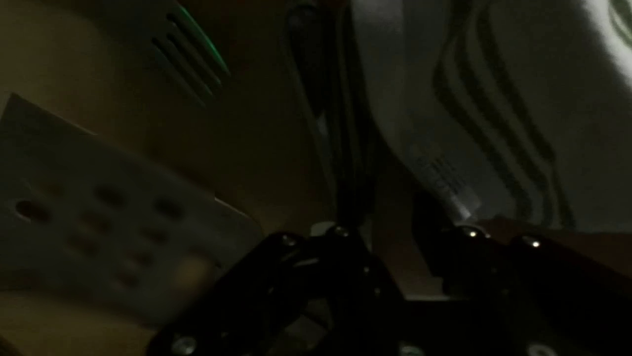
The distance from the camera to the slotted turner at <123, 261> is 19.4 centimetres.
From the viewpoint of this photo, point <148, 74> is 16.2 centimetres away.
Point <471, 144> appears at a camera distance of 13.3 centimetres.
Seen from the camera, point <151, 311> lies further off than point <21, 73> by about 4.6 centimetres.
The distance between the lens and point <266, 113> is 16.7 centimetres.
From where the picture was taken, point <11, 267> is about 20.5 centimetres away.
